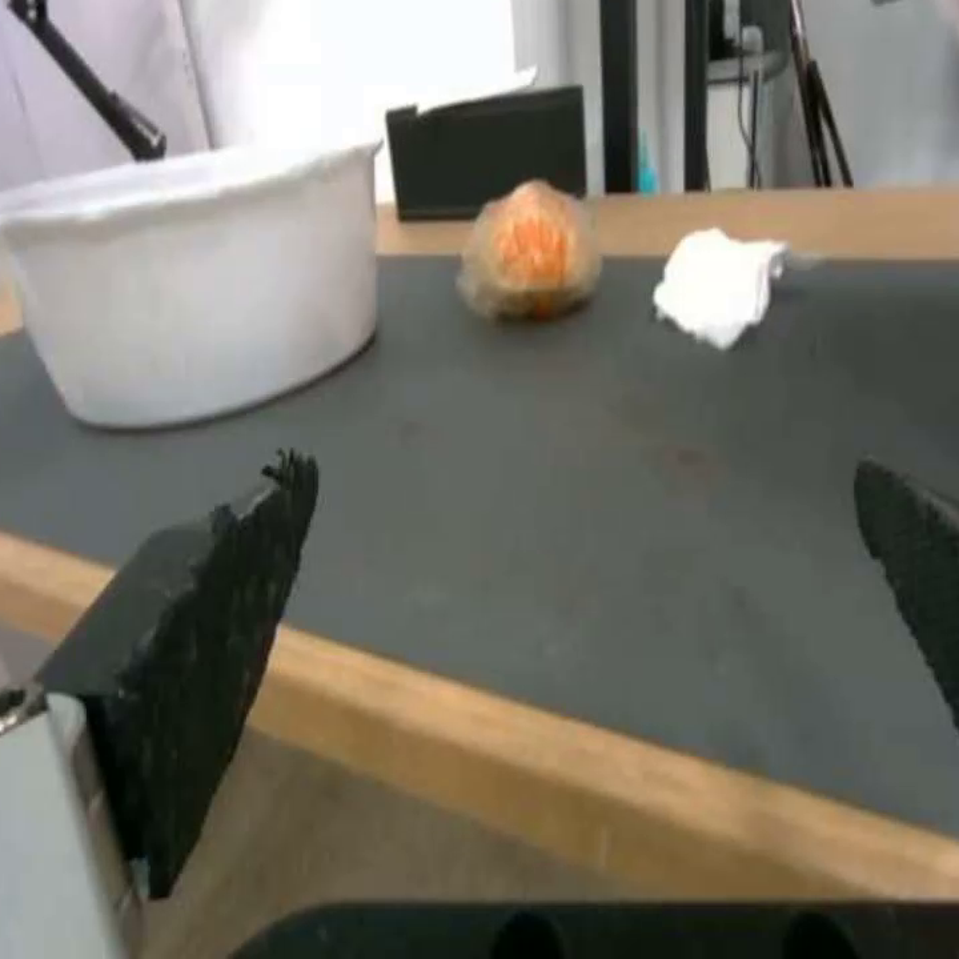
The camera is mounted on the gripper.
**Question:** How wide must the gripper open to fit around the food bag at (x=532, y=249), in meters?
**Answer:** 0.086 meters

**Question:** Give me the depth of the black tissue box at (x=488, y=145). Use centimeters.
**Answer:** 69.0 centimeters

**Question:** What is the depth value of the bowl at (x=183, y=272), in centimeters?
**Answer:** 31.3 centimeters

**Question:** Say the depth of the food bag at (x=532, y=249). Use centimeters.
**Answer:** 40.2 centimeters

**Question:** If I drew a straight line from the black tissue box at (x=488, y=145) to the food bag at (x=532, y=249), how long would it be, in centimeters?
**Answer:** 33.2 centimeters

